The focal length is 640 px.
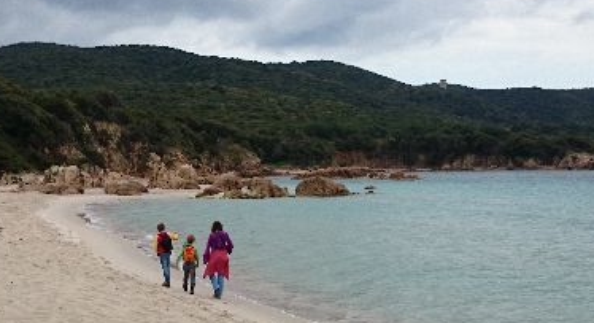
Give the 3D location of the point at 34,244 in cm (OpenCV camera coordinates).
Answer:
(-929, 292, 2147)

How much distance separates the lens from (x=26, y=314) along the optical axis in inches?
427

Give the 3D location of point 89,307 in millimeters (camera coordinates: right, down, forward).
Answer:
(-3996, 2827, 11824)

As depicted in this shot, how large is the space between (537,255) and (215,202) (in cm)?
3333

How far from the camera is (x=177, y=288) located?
55.7 feet

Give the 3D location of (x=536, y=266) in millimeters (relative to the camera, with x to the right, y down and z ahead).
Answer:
(8441, 3865, 25081)

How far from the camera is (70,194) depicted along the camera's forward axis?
194 feet

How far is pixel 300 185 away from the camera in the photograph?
224 ft

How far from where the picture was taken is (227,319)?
13285mm

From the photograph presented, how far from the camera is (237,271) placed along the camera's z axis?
73.2ft

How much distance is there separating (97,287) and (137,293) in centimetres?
95

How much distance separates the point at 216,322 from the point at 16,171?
63.0 m

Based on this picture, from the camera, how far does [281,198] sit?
63651 mm

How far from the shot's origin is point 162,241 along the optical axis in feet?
56.6

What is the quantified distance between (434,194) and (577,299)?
5558 centimetres

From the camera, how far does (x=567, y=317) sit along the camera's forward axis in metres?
16.6

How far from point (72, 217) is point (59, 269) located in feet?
73.8

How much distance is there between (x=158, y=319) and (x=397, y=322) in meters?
6.20
